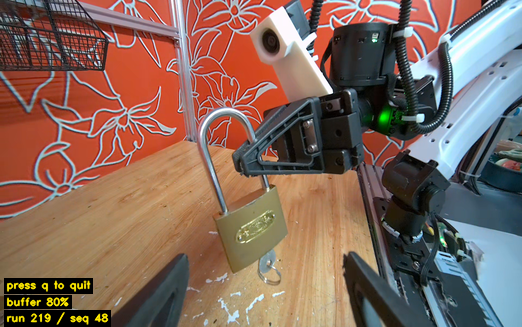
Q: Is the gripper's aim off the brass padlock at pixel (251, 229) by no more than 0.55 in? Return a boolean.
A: false
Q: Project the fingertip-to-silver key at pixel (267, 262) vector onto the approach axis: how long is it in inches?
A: Close to 5.5 in.
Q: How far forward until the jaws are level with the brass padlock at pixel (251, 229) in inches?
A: That'd be 1.7 in.
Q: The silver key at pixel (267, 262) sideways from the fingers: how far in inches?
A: Approximately 0.2 in to the right.
